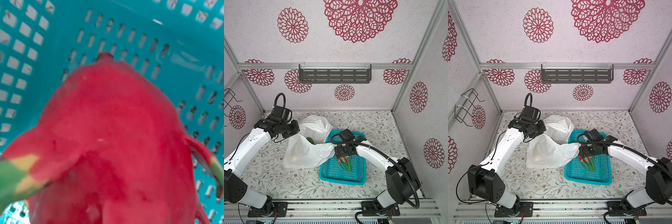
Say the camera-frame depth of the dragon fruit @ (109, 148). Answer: 82 mm
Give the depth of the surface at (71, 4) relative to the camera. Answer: 177 mm
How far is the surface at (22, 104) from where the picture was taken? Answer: 173 mm
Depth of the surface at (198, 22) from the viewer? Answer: 162 mm
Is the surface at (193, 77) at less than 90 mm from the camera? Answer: no
